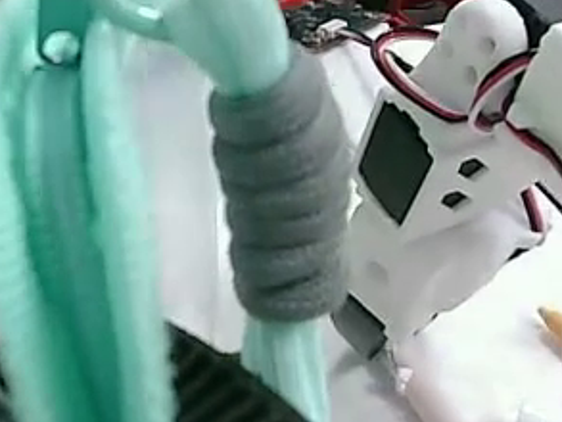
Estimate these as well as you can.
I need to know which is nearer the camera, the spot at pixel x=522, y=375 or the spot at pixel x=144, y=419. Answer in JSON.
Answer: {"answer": "spot at pixel x=144, y=419"}
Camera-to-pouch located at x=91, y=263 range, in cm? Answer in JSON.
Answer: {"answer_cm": 9.4}
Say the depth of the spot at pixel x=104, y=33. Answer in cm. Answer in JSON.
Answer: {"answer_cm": 9.6}
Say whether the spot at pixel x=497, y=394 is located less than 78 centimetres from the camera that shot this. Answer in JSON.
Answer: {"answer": true}
